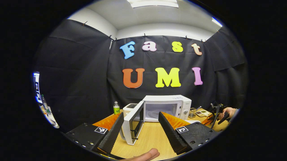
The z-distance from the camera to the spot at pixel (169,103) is 0.482 m.
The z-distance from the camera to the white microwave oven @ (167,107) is 0.617 m.
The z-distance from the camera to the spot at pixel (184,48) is 0.886 m.
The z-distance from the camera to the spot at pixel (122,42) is 1.040 m.
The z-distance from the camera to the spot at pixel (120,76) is 0.952 m.
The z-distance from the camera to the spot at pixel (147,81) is 0.912 m.
